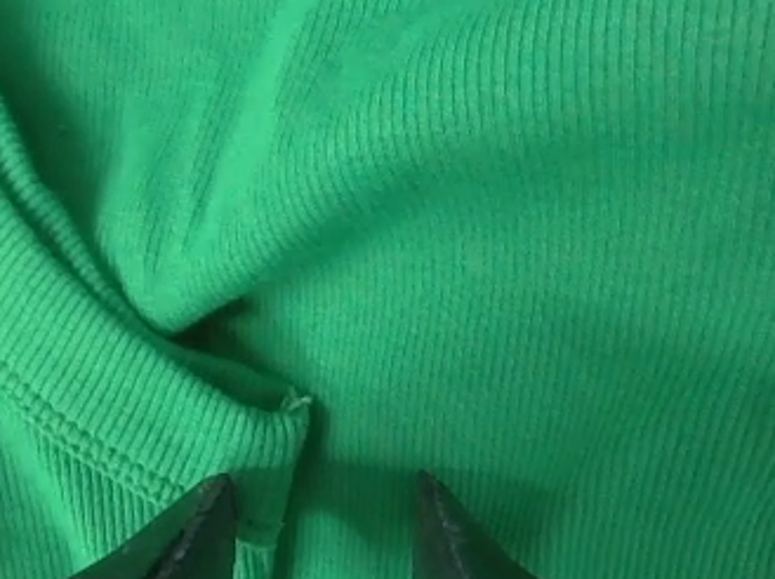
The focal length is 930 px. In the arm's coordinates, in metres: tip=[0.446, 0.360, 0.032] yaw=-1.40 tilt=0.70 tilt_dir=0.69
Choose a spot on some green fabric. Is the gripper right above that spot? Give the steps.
Green fabric: pixel (613, 175)
Where the gripper would land: (330, 489)
Gap right in the picture: about 0.044 m
Gap up in the picture: about 0.052 m
Picture right, in the arm's axes = (cos(yaw), sin(yaw)) = (cos(-1.40), sin(-1.40)) = (0.170, -0.985)
Picture up, in the arm's axes = (-sin(yaw), cos(yaw)) = (0.985, 0.170)
Move = gap right * picture right + gap up * picture up = 0.044 * (0.170, -0.985) + 0.052 * (0.985, 0.170) = (0.059, -0.034) m
Goal = tip + move = (0.446, 0.360) + (0.059, -0.034) = (0.505, 0.326) m
Distance to move = sqrt(0.059^2 + (-0.034)^2) = 0.068 m
Lined up (within 0.02 m)? 0.068 >= 0.02, so no
